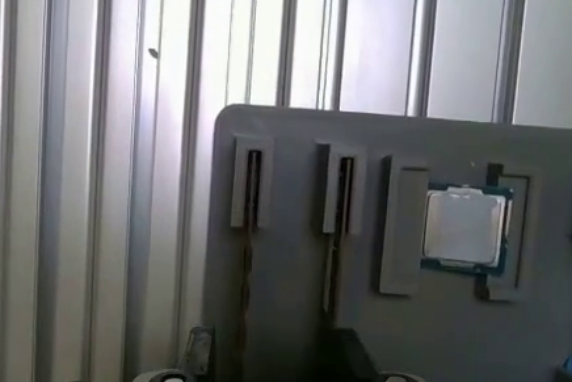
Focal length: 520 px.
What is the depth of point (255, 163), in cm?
20.4
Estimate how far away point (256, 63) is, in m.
0.225
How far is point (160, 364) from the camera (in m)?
0.235
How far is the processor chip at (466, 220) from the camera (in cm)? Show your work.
Actual size ≈ 3.6 cm
Endpoints: (461, 271), (470, 186)
Size in the image = √((470 - 461)² + (271 - 186)²) = 85 px
Depth = focal length × actual size / size in the image = 520 × 3.6 / 85 = 22.0 cm
